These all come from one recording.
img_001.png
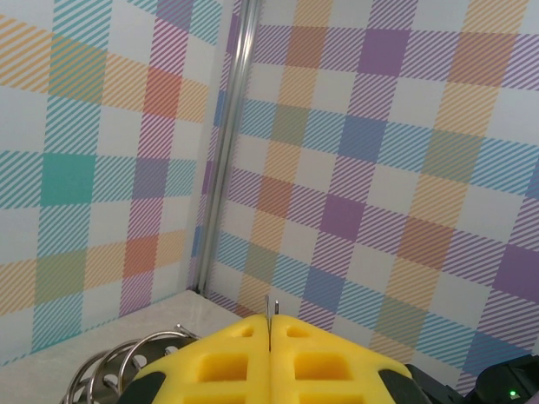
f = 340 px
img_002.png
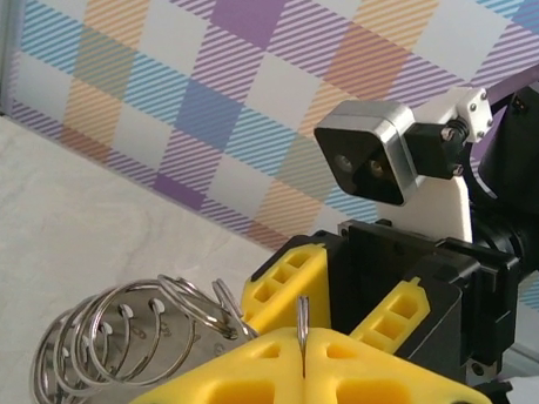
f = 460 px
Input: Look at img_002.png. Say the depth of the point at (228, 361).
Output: 79 millimetres
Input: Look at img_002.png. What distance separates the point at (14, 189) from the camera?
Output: 603 millimetres
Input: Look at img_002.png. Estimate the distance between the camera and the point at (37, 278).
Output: 519 millimetres
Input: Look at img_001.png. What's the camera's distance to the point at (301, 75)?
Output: 784 millimetres
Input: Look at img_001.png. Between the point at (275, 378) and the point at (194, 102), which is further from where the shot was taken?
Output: the point at (194, 102)
